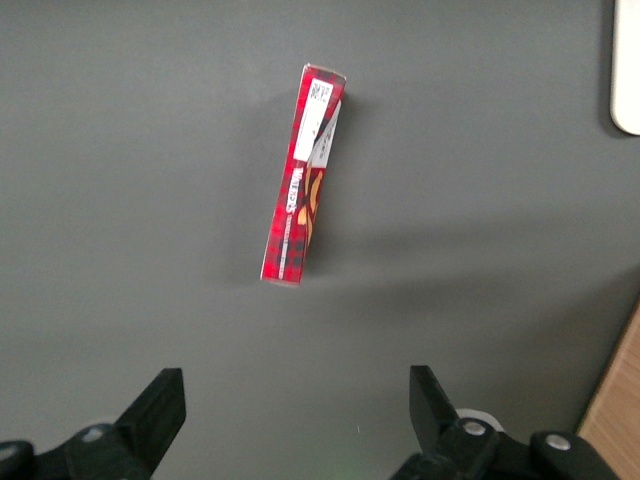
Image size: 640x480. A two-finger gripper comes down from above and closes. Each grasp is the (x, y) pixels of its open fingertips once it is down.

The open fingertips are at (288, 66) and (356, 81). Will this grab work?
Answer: No

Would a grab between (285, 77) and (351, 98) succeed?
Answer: No

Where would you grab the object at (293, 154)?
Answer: [[264, 168], [328, 185]]

